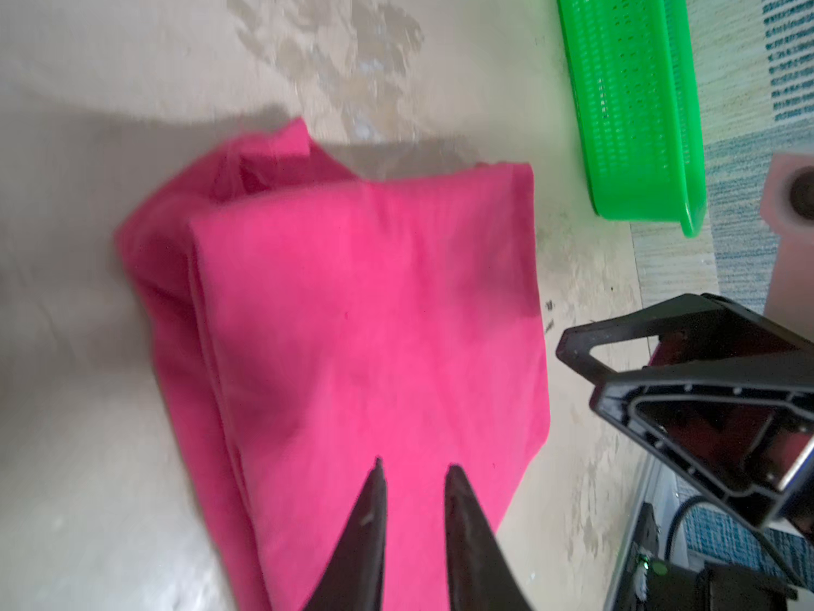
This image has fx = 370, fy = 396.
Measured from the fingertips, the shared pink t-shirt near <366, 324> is 0.063 metres away.
